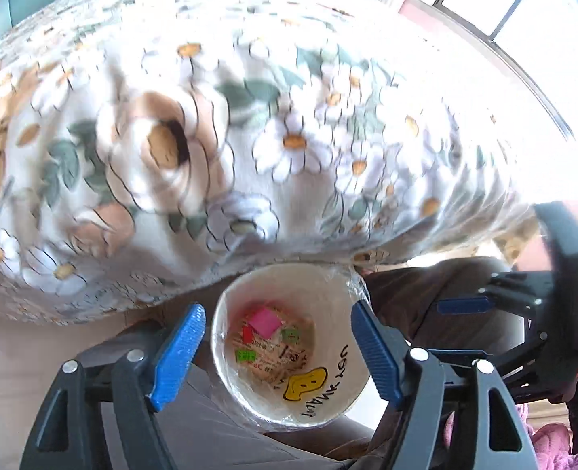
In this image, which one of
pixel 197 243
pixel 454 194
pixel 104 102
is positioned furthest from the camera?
pixel 454 194

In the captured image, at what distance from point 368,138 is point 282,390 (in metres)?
0.46

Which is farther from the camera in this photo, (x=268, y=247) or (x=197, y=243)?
(x=268, y=247)

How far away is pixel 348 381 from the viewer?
34.5 cm

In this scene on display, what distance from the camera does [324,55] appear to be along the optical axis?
152 millimetres

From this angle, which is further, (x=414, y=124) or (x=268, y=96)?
(x=414, y=124)

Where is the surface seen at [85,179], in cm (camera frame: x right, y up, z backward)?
(-11.6, 3.3, -10.4)

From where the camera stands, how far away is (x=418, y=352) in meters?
0.07

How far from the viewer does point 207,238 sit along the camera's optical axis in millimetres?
156

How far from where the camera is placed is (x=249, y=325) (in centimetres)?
55.8

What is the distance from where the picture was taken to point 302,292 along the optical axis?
1.484ft

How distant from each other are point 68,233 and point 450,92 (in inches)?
14.81

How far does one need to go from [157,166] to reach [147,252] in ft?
0.20

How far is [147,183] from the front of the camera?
12.2 cm

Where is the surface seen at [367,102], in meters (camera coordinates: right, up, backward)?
(0.058, 0.097, -0.155)

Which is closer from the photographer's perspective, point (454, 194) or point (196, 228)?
point (196, 228)

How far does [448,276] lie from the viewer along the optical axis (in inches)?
14.76

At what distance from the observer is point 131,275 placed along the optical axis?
17.8cm

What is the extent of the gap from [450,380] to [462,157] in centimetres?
21.6

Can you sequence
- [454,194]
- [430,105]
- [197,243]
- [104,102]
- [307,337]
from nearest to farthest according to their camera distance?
[104,102]
[197,243]
[430,105]
[454,194]
[307,337]

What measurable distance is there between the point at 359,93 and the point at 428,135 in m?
0.07

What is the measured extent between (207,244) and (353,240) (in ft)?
0.40

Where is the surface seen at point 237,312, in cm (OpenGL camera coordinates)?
(-12.0, -18.3, -55.7)
